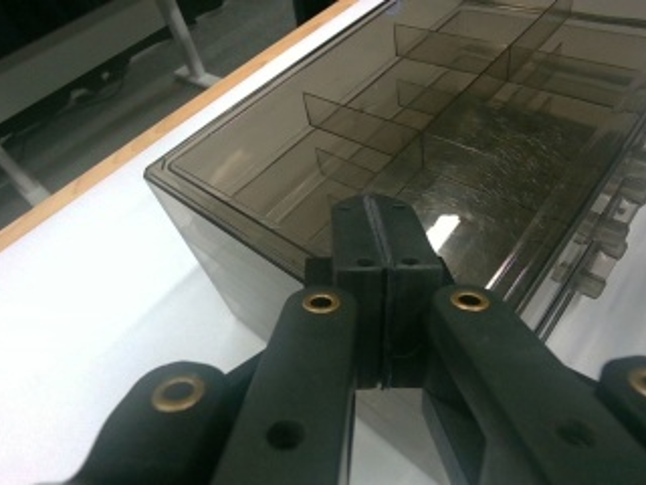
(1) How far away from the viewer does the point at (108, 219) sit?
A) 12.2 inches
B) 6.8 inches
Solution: A
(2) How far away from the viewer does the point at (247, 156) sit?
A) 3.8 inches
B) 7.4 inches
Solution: B
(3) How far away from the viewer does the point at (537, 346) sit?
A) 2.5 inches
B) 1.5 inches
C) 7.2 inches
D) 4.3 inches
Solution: A
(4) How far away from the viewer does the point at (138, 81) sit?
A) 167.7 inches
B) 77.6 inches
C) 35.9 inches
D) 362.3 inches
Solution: B
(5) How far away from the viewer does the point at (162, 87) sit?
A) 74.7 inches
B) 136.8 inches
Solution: A
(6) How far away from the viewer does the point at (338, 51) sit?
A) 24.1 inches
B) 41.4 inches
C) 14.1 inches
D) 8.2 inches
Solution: D
